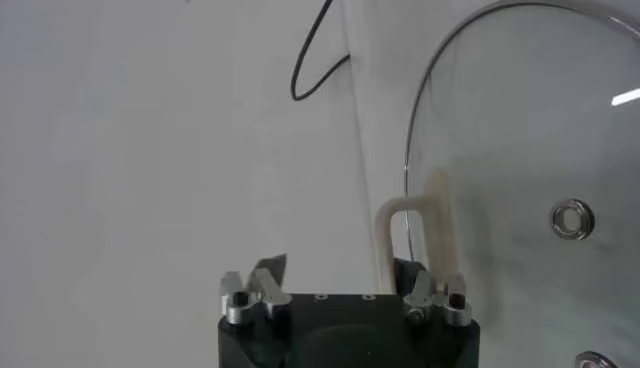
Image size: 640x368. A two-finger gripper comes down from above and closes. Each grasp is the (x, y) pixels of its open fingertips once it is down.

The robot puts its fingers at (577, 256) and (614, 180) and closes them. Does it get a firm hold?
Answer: Yes

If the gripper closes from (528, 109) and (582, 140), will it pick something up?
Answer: No

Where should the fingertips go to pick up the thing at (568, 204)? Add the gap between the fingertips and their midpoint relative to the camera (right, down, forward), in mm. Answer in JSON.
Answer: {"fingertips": [[576, 168], [604, 269]], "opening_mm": 37, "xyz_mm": [98, 12, 119]}

